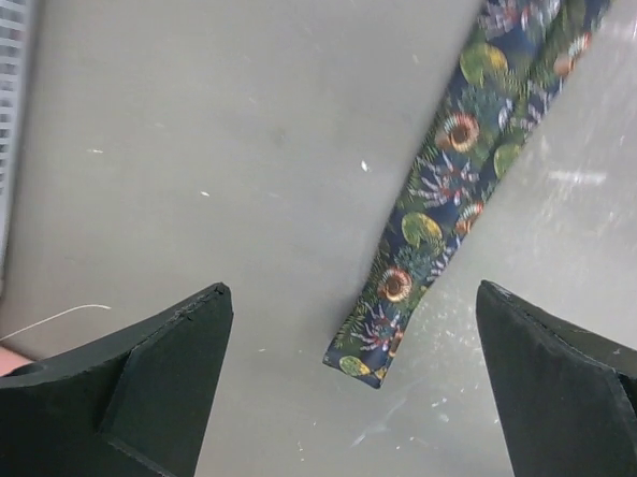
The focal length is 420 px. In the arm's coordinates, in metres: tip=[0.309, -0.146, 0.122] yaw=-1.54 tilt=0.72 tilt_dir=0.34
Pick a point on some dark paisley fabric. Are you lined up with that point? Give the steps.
Dark paisley fabric: pixel (533, 29)
Spot straight below the gripper: (398, 242)
Error right in the picture ≈ 0.065 m
Error up in the picture ≈ 0.109 m
Picture right, in the arm's axes = (cos(yaw), sin(yaw)) = (cos(-1.54), sin(-1.54)) = (0.031, -1.000)
Picture up, in the arm's axes = (-sin(yaw), cos(yaw)) = (1.000, 0.031)
Move = error right * picture right + error up * picture up = 0.065 * (0.031, -1.000) + 0.109 * (1.000, 0.031) = (0.111, -0.062) m
New position = tip + move = (0.309, -0.146) + (0.111, -0.062) = (0.420, -0.208) m
Distance to move = sqrt(0.111^2 + (-0.062)^2) = 0.127 m
Lined up (within 0.02 m)? 0.127 >= 0.02, so no
